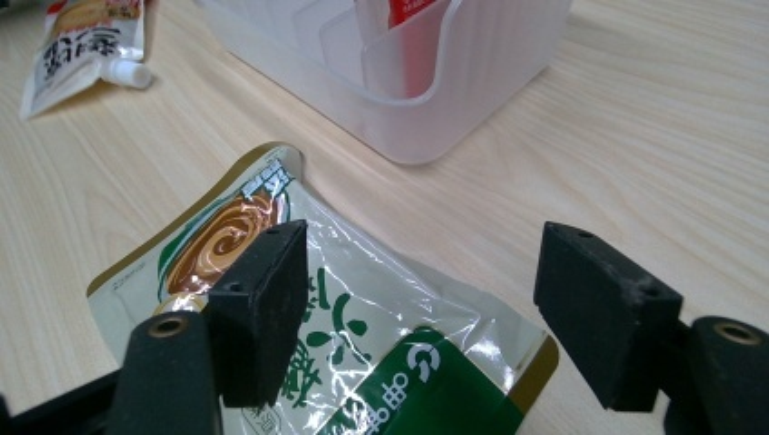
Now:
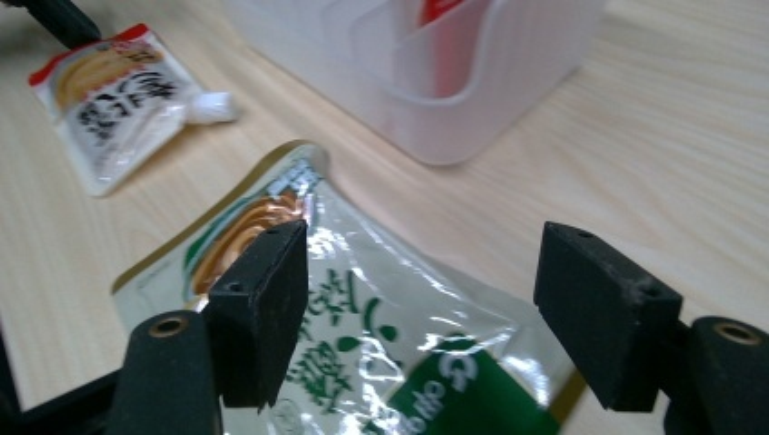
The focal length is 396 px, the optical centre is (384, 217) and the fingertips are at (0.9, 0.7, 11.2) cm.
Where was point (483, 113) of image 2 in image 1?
[449, 112]
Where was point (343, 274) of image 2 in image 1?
[315, 271]
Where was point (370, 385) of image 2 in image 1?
[340, 378]
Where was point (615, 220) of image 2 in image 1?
[580, 215]
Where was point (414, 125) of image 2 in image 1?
[385, 126]
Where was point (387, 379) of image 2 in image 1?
[355, 372]
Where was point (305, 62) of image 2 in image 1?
[280, 65]
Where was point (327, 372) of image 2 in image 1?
[298, 367]
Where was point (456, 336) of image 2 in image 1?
[421, 329]
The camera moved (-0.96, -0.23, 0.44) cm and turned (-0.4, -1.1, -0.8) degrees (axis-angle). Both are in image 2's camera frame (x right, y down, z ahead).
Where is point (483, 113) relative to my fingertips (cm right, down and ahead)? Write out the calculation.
In image 1: (449, 112)
Lens distortion: small
With the camera's turn undone = (449, 112) rotated by (0.4, 1.1, 0.8) degrees = (458, 110)
Parallax in x = 458 - 483 = -25 px
Pixels from centre = 458 - 384 = 74 px
Depth = (focal length * move right - pixels from centre * move ahead) / parallax = (396 * (-0.96) - 74 * 0.44) / (-25) = (-380.16 - 32.56) / (-25) = -412.72 / (-25) = 16.5 cm
Right of the camera = (x - centre x) * depth / focal length = (483 - 384) * 16.5 / 396 = 4.1 cm
Down from the camera = (y - centre y) * depth / focal length = (113 - 217) * 16.5 / 396 = -4.3 cm
From the fingertips = (right, down, depth) - fingertips = (4.1, -4.3, 16.5) - (0.9, 0.7, 11.2) = (3.2, -5.0, 5.3) cm
Between the fingers? no
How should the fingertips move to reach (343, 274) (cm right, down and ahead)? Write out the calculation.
In image 1: (315, 271)
Lens distortion: small
With the camera's turn undone = (315, 271) rotated by (0.4, 1.1, 0.8) degrees = (322, 267)
Parallax in x = 322 - 343 = -21 px
Pixels from centre = 322 - 384 = -62 px
Depth = (focal length * move right - pixels from centre * move ahead) / parallax = (396 * (-0.96) - (-62) * 0.44) / (-21) = (-380.16 - (-27.28)) / (-21) = -352.88 / (-21) = 16.8 cm
Right of the camera = (x - centre x) * depth / focal length = (343 - 384) * 16.8 / 396 = -1.7 cm
Down from the camera = (y - centre y) * depth / focal length = (274 - 217) * 16.8 / 396 = 2.4 cm
From the fingertips = (right, down, depth) - fingertips = (-1.7, 2.4, 16.8) - (0.9, 0.7, 11.2) = (-2.6, 1.7, 5.6) cm
Between the fingers? no
